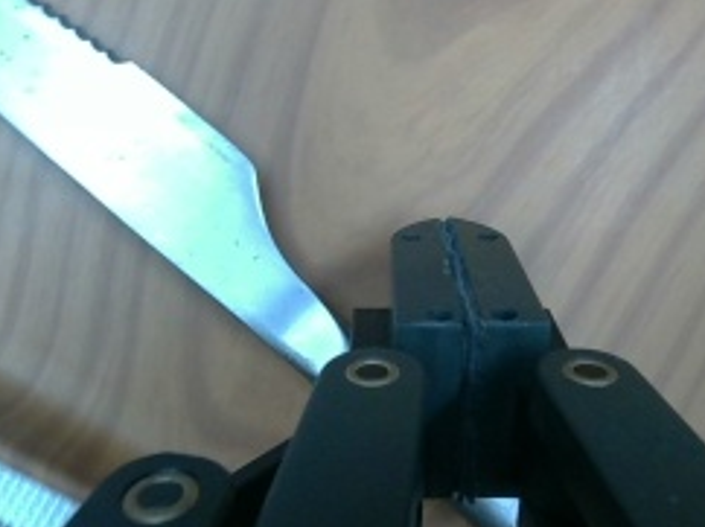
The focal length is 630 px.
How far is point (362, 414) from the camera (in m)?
0.068
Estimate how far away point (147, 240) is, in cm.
10.5
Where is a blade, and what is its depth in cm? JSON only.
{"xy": [88, 106], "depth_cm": 10.4}
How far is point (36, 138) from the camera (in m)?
0.103
